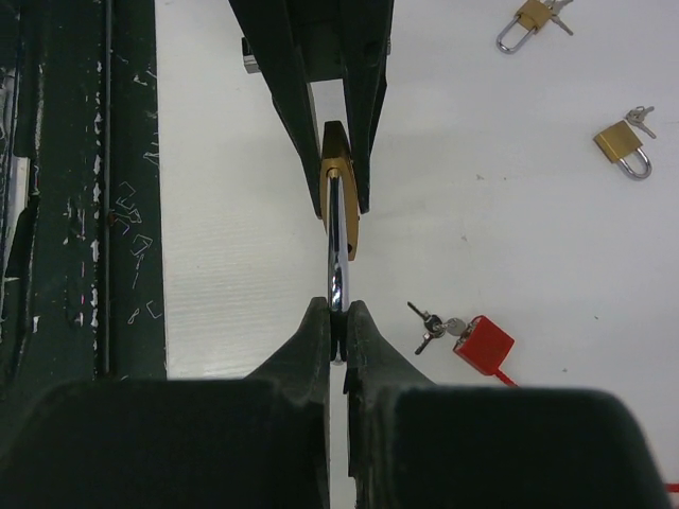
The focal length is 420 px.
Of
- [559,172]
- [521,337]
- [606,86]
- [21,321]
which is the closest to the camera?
[21,321]

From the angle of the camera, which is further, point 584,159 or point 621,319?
point 584,159

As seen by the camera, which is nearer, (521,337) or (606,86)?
(521,337)

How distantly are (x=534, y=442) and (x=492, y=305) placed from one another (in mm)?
317

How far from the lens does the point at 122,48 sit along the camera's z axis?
37.0 cm

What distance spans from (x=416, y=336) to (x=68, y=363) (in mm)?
241

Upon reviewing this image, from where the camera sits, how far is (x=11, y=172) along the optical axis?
0.997ft

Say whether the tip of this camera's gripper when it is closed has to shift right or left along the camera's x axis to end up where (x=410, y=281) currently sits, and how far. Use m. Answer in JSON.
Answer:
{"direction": "right", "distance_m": 0.053}

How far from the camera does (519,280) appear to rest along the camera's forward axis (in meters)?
0.341

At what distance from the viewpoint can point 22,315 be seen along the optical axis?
10.90 inches

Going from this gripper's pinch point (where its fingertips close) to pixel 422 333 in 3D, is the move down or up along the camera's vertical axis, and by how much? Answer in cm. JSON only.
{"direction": "down", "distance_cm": 3.8}

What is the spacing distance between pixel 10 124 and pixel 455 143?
36.1 centimetres

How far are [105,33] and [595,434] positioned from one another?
45.0 centimetres

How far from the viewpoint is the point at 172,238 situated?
310 mm

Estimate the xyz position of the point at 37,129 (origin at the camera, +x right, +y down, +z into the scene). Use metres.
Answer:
(-0.237, -0.100, 0.318)

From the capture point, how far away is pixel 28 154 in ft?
1.020

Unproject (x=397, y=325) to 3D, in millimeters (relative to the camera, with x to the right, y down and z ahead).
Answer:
(41, 50, 314)

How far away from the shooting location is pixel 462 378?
12.16 inches

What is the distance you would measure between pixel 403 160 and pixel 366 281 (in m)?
0.115

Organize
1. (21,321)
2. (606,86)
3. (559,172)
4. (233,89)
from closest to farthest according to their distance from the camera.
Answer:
(21,321), (233,89), (559,172), (606,86)

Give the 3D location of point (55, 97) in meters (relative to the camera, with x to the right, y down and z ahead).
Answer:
(-0.230, -0.130, 0.329)

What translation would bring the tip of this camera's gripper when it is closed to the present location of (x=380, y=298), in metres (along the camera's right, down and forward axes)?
(0.029, 0.011, 0.169)

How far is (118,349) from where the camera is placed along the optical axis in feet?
0.972

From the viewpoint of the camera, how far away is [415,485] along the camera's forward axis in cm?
3.0

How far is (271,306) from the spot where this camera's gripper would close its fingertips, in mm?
164

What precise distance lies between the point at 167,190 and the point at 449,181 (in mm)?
232

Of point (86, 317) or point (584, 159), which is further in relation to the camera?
point (584, 159)
